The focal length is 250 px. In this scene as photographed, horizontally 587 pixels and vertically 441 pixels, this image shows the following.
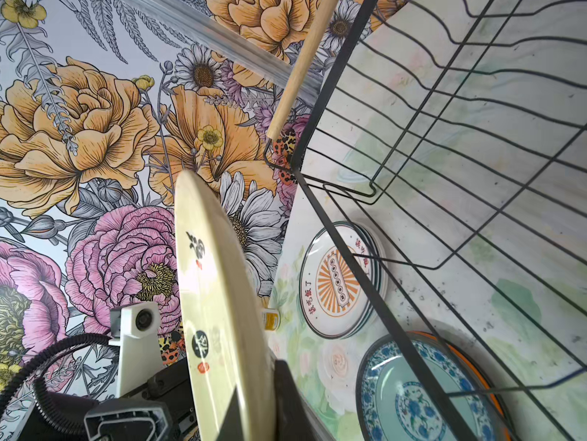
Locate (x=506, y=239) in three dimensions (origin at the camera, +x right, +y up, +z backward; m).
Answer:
(0.209, -0.018, -0.273)

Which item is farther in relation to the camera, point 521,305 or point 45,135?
point 45,135

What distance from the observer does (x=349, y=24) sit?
56.2cm

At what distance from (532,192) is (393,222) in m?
0.149

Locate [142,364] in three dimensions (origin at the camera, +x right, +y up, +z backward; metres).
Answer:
(-0.161, -0.143, -0.238)

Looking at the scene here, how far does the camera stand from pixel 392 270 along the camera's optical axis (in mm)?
372

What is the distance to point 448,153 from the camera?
345 millimetres

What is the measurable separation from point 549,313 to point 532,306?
11mm

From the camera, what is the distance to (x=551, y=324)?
231mm

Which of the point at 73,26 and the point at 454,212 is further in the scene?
the point at 73,26

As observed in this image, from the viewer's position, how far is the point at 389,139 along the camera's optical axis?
44.0cm

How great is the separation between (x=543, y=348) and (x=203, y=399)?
28.0cm

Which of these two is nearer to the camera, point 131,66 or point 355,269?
point 355,269

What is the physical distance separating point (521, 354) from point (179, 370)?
0.328m

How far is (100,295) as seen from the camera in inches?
20.81

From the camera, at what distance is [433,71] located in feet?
1.309

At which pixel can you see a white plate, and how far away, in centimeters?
(336, 290), 41.2 centimeters

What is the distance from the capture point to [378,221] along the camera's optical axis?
41.4cm
